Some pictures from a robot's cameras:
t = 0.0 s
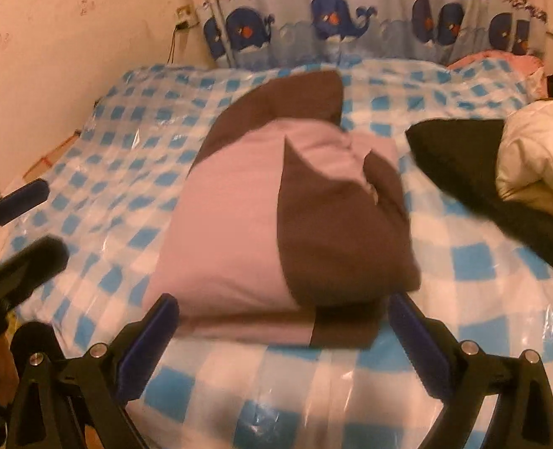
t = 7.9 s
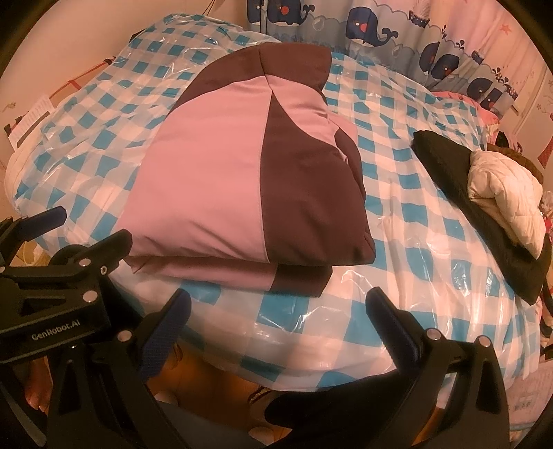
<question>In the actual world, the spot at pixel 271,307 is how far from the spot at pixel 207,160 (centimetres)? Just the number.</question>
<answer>17.4</answer>
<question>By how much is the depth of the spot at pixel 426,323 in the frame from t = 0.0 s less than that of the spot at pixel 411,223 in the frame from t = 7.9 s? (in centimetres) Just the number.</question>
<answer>25.0</answer>
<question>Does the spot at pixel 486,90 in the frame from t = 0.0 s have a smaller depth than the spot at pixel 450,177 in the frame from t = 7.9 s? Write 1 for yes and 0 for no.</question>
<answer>0</answer>
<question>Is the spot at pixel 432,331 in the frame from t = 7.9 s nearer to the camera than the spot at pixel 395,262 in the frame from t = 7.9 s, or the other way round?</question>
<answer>spot at pixel 432,331 in the frame from t = 7.9 s</answer>
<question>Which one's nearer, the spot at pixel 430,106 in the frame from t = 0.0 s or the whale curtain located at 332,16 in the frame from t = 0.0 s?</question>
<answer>spot at pixel 430,106 in the frame from t = 0.0 s</answer>
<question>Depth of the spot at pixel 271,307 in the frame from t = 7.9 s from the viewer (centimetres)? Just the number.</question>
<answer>24.0</answer>
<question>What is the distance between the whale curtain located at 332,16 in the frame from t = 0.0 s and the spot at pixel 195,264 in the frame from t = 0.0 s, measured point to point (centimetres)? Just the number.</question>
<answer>103.7</answer>
